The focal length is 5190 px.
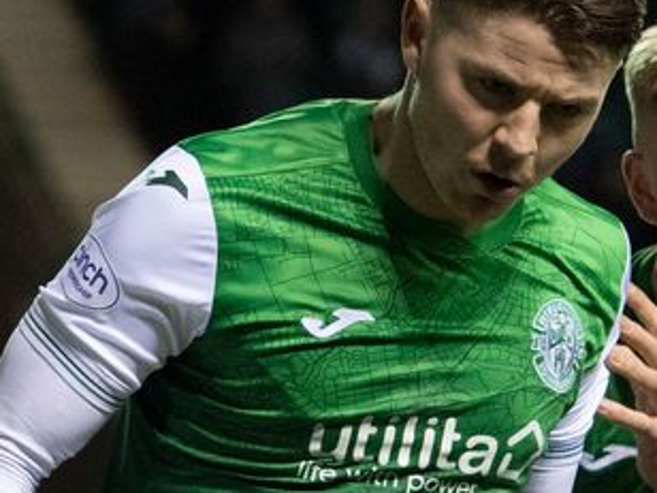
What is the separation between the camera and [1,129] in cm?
2602

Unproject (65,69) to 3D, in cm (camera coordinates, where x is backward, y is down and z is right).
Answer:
(-2674, -91, -135)

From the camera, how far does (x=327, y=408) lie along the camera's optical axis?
6.81 m

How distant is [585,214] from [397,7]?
17271 millimetres

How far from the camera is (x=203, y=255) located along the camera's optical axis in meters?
6.62

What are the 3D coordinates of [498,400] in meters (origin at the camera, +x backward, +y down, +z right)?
(-7.01, 0.21, 0.23)

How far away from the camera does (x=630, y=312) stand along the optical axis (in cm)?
816

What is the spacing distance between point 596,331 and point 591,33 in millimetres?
854

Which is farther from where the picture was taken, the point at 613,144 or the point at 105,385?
the point at 613,144

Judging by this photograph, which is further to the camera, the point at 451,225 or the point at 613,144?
the point at 613,144

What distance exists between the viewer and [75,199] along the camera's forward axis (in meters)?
25.3

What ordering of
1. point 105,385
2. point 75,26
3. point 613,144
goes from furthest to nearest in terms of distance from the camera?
point 75,26 → point 613,144 → point 105,385

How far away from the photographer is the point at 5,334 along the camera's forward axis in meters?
26.3

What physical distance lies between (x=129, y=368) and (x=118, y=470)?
1.75 ft

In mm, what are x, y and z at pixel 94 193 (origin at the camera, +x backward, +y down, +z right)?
(-25559, -262, -1147)

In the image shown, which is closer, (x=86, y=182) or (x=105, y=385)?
(x=105, y=385)

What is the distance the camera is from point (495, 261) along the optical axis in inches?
278

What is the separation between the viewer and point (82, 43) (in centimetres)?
2682

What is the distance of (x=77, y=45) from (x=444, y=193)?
20160mm

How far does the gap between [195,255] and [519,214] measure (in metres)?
0.71

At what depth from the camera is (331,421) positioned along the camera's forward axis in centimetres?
681

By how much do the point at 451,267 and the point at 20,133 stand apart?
18.9 m

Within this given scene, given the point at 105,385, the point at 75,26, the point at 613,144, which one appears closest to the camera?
the point at 105,385
